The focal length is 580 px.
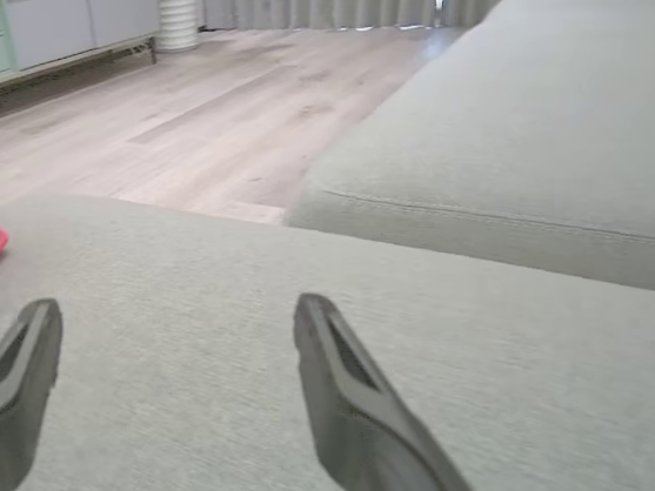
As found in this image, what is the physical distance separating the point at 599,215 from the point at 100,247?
1.271 ft

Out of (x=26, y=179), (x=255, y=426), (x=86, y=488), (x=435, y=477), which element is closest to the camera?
(x=435, y=477)

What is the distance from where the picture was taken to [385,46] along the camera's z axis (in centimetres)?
313.2

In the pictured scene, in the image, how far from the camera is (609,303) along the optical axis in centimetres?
33.8

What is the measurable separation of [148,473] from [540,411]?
0.152m

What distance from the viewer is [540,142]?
60.4 cm

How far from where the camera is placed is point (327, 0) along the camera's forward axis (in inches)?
146.97

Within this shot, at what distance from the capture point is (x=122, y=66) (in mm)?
3066

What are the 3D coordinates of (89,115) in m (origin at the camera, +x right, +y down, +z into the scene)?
(-0.922, -0.522, 2.165)

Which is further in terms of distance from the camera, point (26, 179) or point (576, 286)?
point (26, 179)

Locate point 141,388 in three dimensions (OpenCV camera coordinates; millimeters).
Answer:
(-82, 65, 248)

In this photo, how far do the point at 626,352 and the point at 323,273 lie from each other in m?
0.148

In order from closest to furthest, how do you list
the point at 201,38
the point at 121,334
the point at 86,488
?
the point at 86,488 → the point at 121,334 → the point at 201,38

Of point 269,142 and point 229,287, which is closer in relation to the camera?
point 229,287

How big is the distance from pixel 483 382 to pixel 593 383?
4.2 cm

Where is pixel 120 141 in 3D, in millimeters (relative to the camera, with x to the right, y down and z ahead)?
(-674, -351, 1839)

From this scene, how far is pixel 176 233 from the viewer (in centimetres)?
41.5

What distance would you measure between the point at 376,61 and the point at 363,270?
2606 mm

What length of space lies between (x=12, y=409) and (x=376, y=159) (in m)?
0.559

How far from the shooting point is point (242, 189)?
1.466 metres

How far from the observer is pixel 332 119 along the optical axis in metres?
2.012

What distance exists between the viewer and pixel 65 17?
2414 millimetres

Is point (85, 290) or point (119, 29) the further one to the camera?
point (119, 29)
